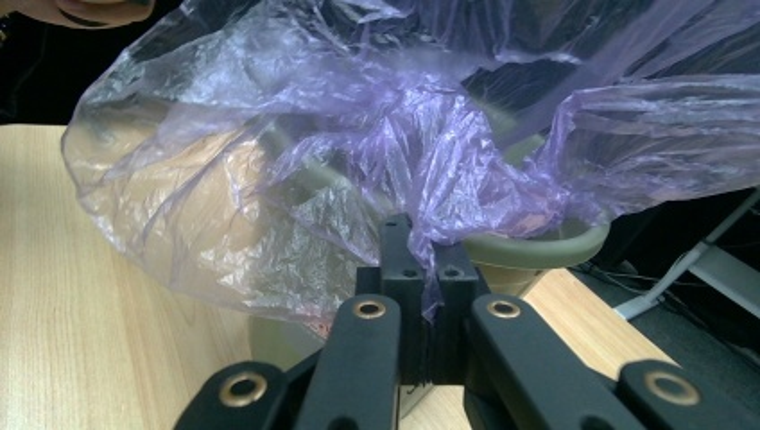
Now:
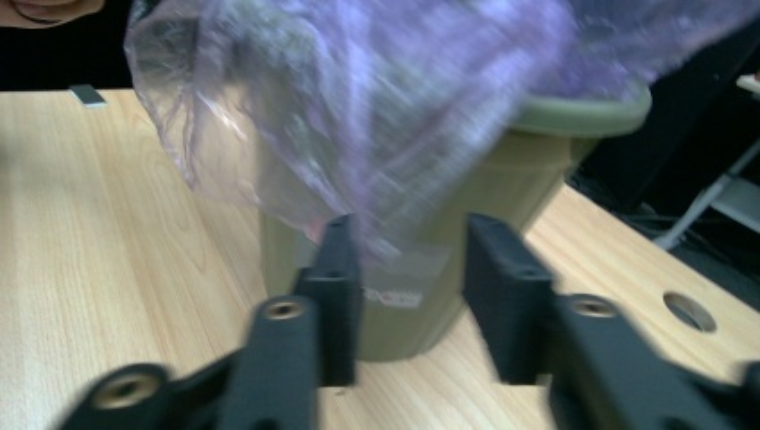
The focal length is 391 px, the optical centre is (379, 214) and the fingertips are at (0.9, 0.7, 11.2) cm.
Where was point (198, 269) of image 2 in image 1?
[186, 322]
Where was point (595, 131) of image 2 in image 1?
[556, 264]
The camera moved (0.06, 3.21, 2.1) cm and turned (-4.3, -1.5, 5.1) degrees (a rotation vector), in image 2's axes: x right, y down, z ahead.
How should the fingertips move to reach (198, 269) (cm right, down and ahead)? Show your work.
In image 1: (186, 322)
Lens distortion: small
Without the rotation = (186, 322) rotated by (4.3, 1.5, -5.1) degrees = (211, 306)
Parallax in y = 306 - 269 = 37 px
Pixels from centre = 306 - 214 = 92 px
Depth = (focal length * move down - pixels from centre * move ahead) / parallax = (391 * 3.21 - 92 * 2.1) / 37 = (1255.11 - 193.2) / 37 = 1061.91 / 37 = 28.7 cm
Right of the camera = (x - centre x) * depth / focal length = (198 - 379) * 28.7 / 391 = -13.3 cm
Down from the camera = (y - centre y) * depth / focal length = (269 - 214) * 28.7 / 391 = 4.0 cm
Offset = (right, down, depth) - fingertips = (-13.3, 4.0, 28.7) - (0.9, 0.7, 11.2) = (-14.2, 3.3, 17.5) cm
Would closing now pinch that exact spot? no
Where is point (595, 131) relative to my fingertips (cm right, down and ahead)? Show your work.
In image 1: (556, 264)
Lens distortion: small
Without the rotation = (556, 264) rotated by (4.3, 1.5, -5.1) degrees = (570, 218)
Parallax in y = 218 - 131 = 87 px
Pixels from centre = 218 - 214 = 4 px
Depth = (focal length * move down - pixels from centre * move ahead) / parallax = (391 * 3.21 - 4 * 2.1) / 87 = (1255.11 - 8.4) / 87 = 1246.71 / 87 = 14.3 cm
Right of the camera ≈ 8.0 cm
Down from the camera ≈ -3.1 cm
Offset = (right, down, depth) - fingertips = (8.0, -3.1, 14.3) - (0.9, 0.7, 11.2) = (7.1, -3.8, 3.1) cm
Would closing now pinch that exact spot? no
